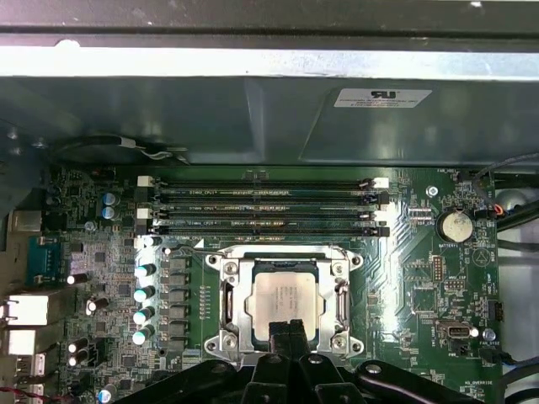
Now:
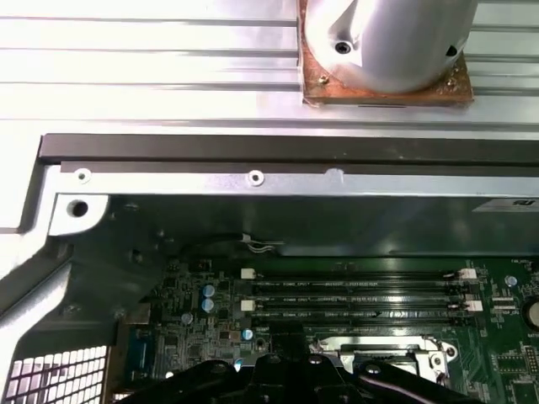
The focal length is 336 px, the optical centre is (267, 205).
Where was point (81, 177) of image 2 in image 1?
out of view
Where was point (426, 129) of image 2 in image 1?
hidden
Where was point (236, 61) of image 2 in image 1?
out of view
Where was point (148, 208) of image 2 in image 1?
out of view
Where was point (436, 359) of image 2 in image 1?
[339, 267]
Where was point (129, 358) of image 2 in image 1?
[30, 264]
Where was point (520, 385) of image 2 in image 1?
[421, 290]
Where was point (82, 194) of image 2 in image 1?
out of view
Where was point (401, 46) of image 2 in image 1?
out of view
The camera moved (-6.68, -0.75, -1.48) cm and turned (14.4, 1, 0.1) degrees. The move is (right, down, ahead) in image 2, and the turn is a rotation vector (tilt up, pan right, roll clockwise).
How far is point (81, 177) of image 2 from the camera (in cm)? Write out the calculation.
Same point in image 1: out of view, so can't triangulate
Estimated depth ≈ 9.7 cm
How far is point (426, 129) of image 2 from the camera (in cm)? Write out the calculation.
Same point in image 1: hidden, so can't triangulate
Estimated depth ≈ 30.3 cm
